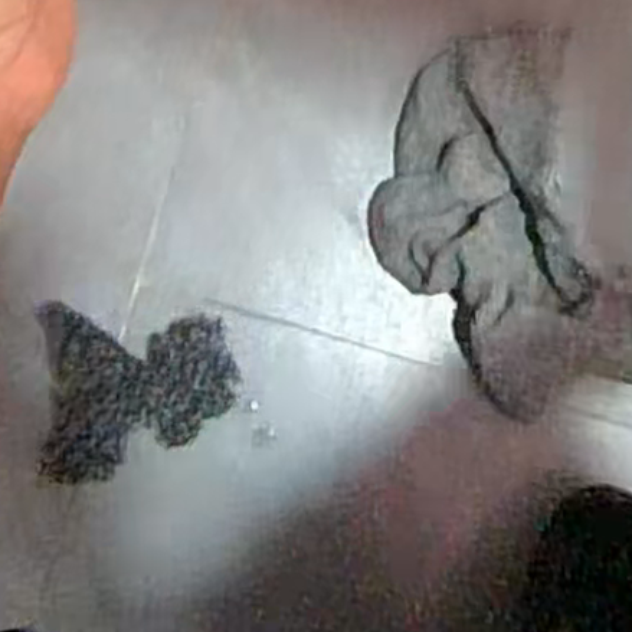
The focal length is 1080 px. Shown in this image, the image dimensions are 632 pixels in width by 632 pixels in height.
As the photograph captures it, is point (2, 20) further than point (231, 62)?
No

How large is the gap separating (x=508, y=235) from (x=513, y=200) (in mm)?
22

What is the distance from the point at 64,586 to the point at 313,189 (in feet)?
0.96

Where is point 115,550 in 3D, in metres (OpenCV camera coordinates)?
(-0.125, 0.145, 0.679)

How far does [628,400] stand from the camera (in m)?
0.68

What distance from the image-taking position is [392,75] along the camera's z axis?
674 mm

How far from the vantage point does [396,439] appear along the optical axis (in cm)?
68.6

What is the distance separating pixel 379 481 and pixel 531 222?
0.18 m

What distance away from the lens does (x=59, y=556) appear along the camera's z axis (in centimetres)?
68.3

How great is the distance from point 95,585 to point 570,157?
392 mm

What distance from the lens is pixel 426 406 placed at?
68.5 cm

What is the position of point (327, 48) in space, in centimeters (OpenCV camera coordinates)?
(0.8, -16.9, 67.5)

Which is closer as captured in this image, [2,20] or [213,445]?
[2,20]

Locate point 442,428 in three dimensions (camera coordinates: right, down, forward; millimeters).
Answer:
(75, 67, 681)

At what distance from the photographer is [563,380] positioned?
673 mm

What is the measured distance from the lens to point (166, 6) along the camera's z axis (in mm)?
659

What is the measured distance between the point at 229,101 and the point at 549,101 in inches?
7.67

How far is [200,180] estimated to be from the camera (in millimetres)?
677

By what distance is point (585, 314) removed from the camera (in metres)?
0.67

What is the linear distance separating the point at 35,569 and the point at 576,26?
0.47 metres

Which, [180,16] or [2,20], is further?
[180,16]
